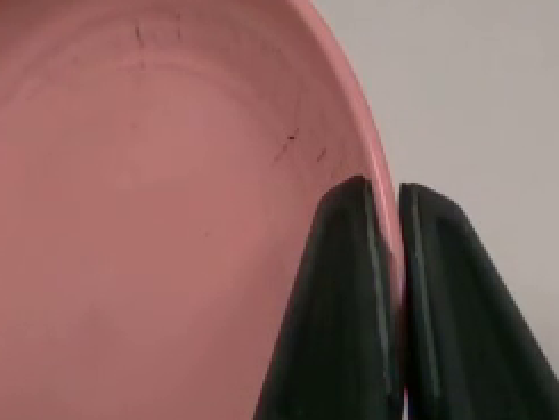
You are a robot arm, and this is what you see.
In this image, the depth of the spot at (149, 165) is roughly 18 cm.
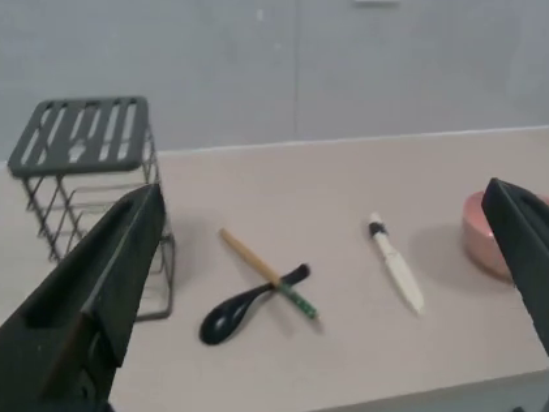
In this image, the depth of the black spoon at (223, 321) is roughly 46 cm.
